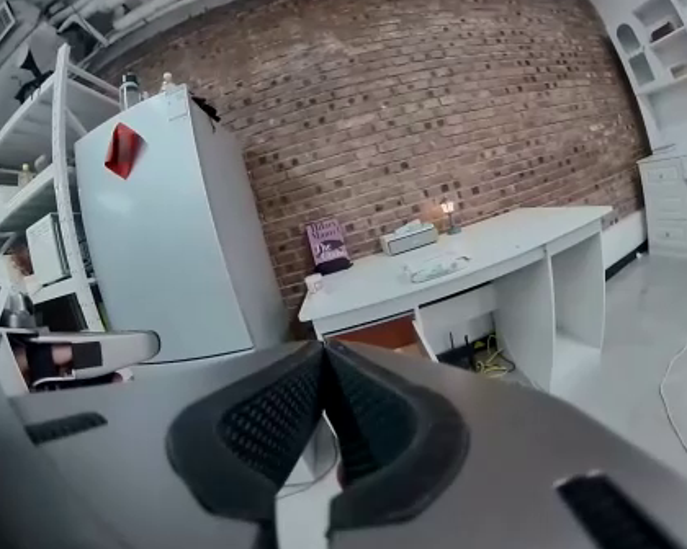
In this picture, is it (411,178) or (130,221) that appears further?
(411,178)

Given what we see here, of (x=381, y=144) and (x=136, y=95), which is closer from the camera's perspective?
(x=136, y=95)

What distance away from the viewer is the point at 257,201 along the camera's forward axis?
118.1cm

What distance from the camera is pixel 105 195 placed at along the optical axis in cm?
56.6

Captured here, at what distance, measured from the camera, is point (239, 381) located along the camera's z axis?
0.073 metres

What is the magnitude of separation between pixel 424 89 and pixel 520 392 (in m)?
1.506

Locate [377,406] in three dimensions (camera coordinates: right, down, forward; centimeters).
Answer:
(1.2, 4.5, 8.2)

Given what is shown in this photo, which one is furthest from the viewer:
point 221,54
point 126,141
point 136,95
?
point 221,54

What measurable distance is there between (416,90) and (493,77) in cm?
54.7

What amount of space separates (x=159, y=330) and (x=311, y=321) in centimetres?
49.5

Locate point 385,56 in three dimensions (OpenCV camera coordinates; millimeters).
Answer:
(259, -1180, 1030)

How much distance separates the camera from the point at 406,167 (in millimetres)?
1183

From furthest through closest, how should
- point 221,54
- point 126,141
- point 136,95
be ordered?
1. point 221,54
2. point 136,95
3. point 126,141

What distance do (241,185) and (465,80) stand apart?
4.510ft

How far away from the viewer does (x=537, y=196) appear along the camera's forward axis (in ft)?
4.135

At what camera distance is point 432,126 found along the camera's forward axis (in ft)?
3.738

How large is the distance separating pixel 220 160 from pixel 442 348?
1.406 meters

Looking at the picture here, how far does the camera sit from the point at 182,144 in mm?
554

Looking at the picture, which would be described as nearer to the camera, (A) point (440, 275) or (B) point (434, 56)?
(A) point (440, 275)

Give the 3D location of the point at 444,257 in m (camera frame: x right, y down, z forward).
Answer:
(0.291, -0.043, 0.700)

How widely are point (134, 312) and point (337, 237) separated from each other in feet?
2.932

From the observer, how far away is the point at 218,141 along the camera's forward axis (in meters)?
0.753

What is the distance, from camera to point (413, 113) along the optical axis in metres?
1.118
